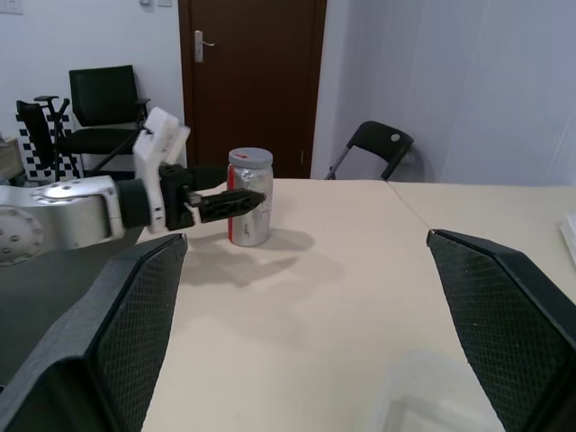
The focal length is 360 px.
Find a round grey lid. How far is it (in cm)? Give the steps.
Location: (255, 157)
Edges: (229, 158), (272, 158)
Apparent size = 272 - 229 = 43 px
Actual size ≈ 4.8 cm
Distance = focal length * actual size / apparent size = 360 * 4.8 / 43 = 40.2 cm
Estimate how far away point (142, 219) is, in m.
0.34
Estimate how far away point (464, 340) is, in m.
0.08
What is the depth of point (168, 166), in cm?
34.1
